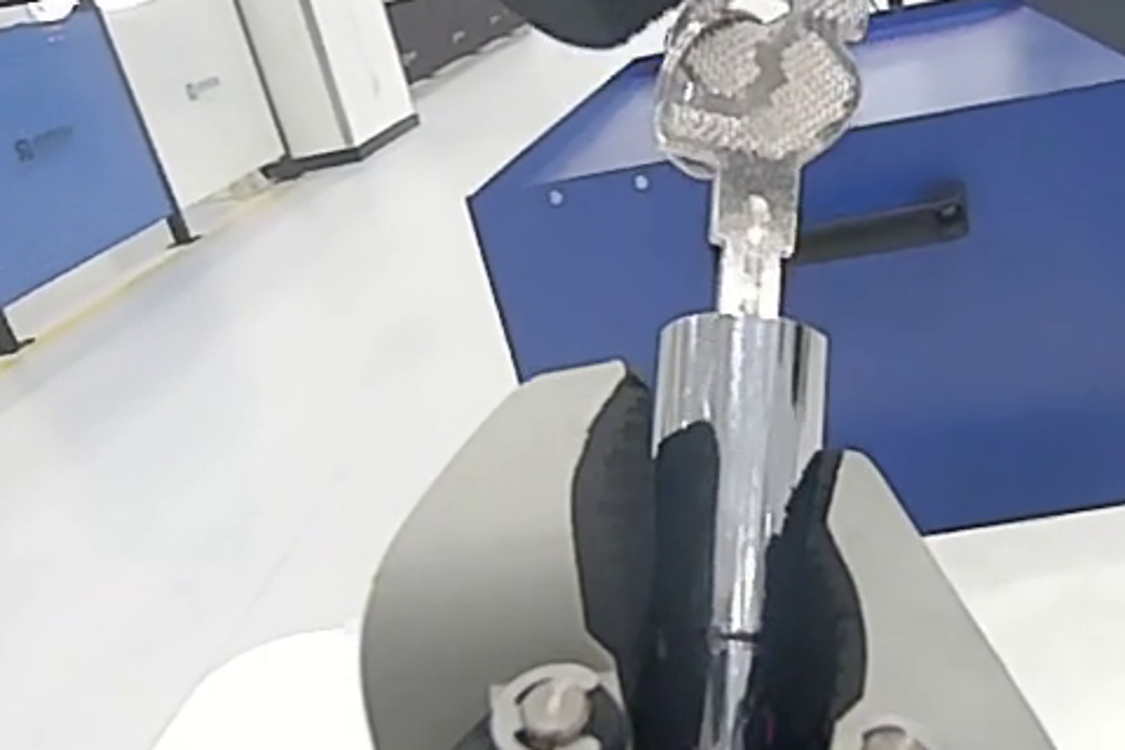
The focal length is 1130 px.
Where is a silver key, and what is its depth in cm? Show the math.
Location: (758, 73)
Endpoints: (654, 114), (811, 156)
Size in the image = √((811 - 654)² + (156 - 114)²) = 163 px
Real size ≈ 2.0 cm
Depth = focal length · real size / size in the image = 1130 · 2.0 / 163 = 13.9 cm
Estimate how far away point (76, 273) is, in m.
4.957
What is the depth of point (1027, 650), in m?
0.515
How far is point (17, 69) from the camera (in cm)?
429.7
